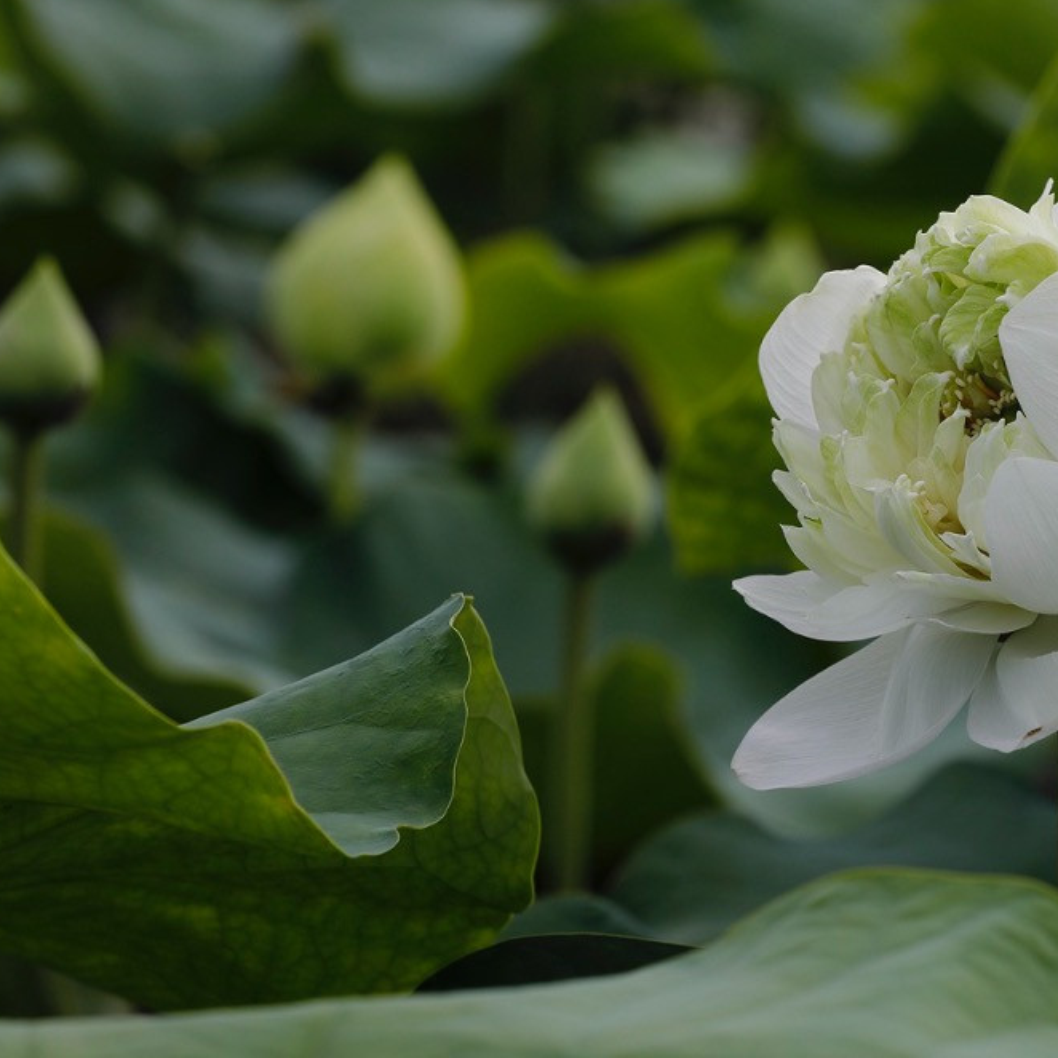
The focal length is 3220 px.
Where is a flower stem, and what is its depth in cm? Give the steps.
Location: (572, 740)
Endpoints: (568, 889), (580, 571)
Span in pixels = sqrt((580 - 568)^2 + (889 - 571)^2) = 318 px
True span ≈ 11.5 cm
Depth = focal length * true span / span in pixels = 3220 * 11.5 / 318 = 116.4 cm
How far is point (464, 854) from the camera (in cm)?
82.0
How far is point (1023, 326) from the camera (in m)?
0.73
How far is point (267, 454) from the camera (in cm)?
155.5
